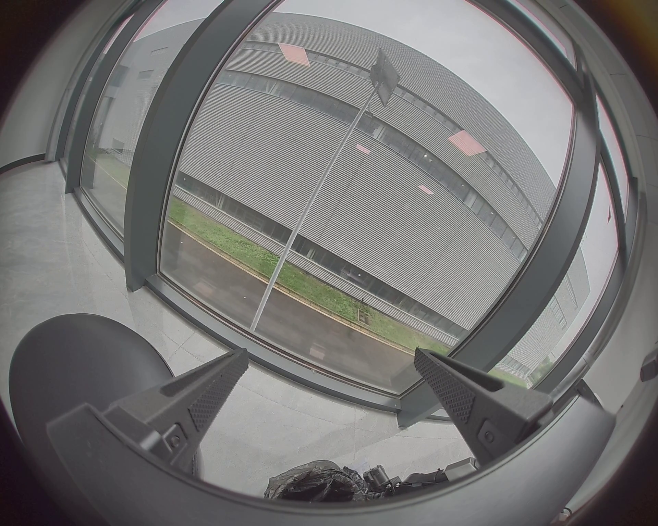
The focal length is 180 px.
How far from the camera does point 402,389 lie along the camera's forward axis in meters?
0.76

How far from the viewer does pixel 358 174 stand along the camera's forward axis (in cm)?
47.4

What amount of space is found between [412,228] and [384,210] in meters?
0.10

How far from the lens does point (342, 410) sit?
2.104 ft

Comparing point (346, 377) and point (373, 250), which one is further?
point (346, 377)

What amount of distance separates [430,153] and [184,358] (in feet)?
3.57

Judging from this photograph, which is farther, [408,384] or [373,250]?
[408,384]

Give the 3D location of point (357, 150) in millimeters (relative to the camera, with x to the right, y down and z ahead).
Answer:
(80, -324, 450)

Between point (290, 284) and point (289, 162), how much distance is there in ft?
1.32

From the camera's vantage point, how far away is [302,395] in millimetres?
636

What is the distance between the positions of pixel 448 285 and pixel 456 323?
0.19 metres

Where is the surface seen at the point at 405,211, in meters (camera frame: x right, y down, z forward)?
(0.229, -0.157, 0.494)

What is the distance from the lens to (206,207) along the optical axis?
1.776 ft

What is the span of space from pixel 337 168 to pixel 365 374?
855 millimetres

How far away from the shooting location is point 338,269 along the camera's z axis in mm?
581

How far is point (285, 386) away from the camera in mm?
635

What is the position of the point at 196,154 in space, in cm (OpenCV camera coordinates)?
(-47.2, -39.1, 47.7)

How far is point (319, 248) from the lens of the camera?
562 millimetres

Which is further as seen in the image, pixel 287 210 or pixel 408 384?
pixel 408 384

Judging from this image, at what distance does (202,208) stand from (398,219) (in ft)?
2.20

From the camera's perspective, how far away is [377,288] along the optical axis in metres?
0.59
